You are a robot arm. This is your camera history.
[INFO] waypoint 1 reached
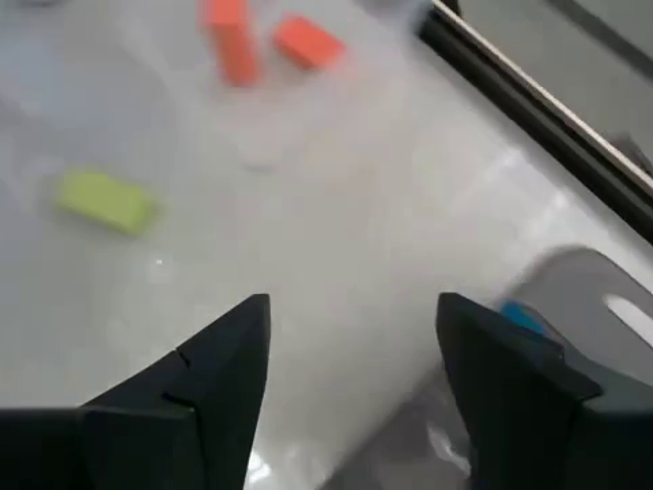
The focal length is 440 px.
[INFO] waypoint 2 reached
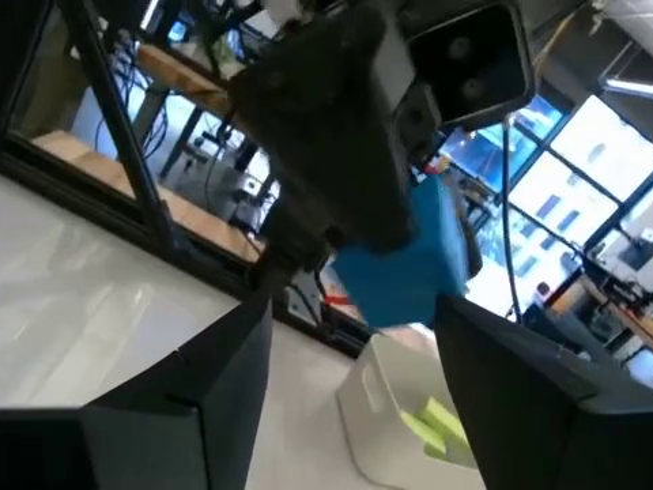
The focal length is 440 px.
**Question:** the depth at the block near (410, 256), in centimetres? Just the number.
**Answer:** 10.6

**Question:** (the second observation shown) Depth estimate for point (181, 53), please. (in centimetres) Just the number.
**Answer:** 150.6

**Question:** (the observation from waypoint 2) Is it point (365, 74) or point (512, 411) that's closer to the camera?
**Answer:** point (512, 411)

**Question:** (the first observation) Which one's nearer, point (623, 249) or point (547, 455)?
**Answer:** point (547, 455)

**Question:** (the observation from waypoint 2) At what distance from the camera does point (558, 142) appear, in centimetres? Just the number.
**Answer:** 429.6

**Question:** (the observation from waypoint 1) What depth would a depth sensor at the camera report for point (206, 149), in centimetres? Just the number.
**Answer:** 33.0

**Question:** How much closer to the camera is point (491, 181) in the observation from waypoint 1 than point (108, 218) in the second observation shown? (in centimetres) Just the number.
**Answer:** 18.6

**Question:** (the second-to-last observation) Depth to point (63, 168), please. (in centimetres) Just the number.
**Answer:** 32.5

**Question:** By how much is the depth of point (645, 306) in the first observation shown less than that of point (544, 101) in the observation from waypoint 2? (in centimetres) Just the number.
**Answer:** 394.9

